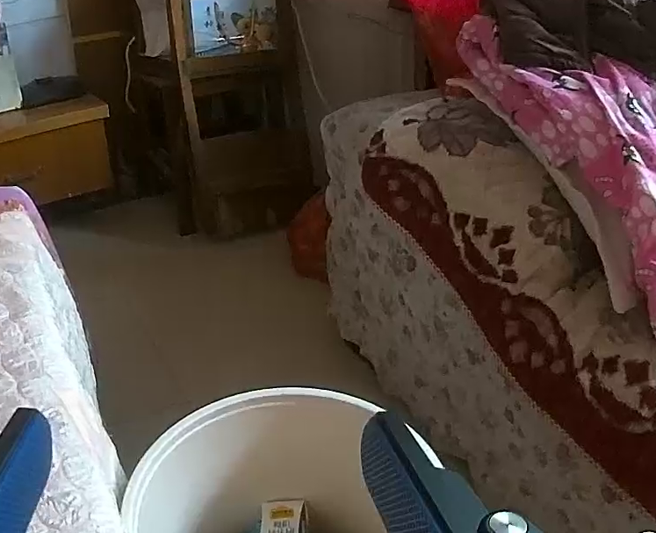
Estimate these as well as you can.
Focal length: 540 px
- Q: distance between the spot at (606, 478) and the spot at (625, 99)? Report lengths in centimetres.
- Approximately 42.3 cm.
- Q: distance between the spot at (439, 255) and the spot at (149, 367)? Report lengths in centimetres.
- Approximately 65.4 cm.
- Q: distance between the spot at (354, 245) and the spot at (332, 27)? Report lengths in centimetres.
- Approximately 86.3 cm.
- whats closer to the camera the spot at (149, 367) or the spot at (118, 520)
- The spot at (118, 520).
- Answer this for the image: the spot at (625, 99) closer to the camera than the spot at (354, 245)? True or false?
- True.
